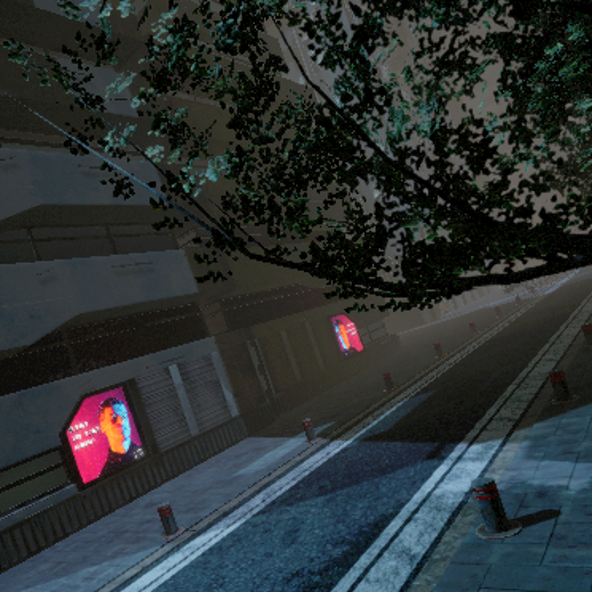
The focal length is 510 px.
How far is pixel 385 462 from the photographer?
9.29m

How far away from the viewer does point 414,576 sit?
203 inches

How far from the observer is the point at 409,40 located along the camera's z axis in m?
65.0

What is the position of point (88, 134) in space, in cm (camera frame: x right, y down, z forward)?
(-682, -517, 1657)

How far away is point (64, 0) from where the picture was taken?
2.11 meters

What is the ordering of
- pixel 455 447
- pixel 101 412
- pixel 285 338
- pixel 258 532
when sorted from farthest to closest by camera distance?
pixel 285 338, pixel 101 412, pixel 455 447, pixel 258 532

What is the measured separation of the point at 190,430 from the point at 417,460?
24.6ft

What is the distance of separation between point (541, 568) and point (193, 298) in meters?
14.2

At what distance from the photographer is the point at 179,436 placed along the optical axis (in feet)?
45.3

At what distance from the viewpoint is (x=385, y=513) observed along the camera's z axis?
273 inches

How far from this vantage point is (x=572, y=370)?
1201 cm

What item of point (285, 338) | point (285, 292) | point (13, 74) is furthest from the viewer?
point (285, 292)

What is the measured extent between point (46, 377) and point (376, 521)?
9.74 m

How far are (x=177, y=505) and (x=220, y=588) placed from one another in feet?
15.5

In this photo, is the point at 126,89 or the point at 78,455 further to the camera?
the point at 126,89

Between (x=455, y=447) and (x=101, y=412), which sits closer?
(x=455, y=447)

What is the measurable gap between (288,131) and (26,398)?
19.3 meters

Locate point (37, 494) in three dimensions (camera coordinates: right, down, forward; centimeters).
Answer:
(-591, 453, 1044)

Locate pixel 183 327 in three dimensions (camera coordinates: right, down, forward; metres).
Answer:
(-3.95, 1.13, 17.33)

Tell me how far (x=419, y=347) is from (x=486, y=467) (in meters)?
19.6

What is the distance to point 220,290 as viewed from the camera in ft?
58.7

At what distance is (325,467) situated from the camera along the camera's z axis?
10.1m

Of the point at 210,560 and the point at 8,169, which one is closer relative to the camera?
the point at 210,560
